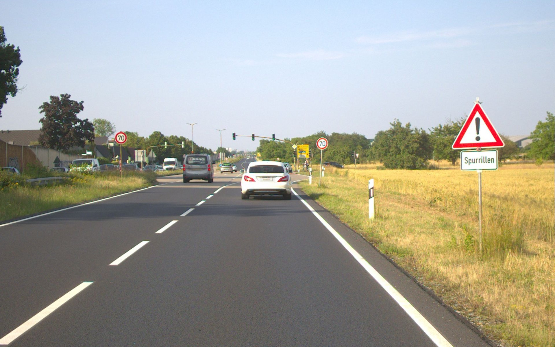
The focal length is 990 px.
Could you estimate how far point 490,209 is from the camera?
2949 cm

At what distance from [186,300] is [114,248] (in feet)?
20.1

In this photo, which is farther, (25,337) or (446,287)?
(446,287)

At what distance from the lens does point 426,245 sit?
1807cm

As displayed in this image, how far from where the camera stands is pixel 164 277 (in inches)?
501

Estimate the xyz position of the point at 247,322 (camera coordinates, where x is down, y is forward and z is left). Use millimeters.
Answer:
(1414, 9223, 260)

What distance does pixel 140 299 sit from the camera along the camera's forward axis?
10.7m

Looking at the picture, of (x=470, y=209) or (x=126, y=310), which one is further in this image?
(x=470, y=209)

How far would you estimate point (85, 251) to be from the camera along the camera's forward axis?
628 inches

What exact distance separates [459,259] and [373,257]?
137 cm

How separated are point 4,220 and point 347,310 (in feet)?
48.9

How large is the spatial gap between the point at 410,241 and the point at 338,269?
5.19 meters

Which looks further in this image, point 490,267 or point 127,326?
point 490,267

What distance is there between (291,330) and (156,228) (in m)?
12.7

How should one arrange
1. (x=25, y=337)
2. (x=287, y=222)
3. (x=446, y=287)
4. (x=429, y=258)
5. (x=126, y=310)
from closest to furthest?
(x=25, y=337), (x=126, y=310), (x=446, y=287), (x=429, y=258), (x=287, y=222)

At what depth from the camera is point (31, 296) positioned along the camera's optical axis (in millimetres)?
10943

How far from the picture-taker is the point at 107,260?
14.9 metres

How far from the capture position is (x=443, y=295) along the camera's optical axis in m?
11.3

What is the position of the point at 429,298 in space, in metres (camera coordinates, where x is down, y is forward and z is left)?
(1.39, 10.75, -1.67)

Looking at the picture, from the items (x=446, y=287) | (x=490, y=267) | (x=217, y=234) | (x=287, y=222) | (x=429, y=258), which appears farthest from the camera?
(x=287, y=222)

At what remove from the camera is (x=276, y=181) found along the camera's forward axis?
35476 millimetres

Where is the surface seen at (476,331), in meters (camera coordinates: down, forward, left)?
(1.46, 9.00, -1.83)

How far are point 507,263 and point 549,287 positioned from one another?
3.20 metres
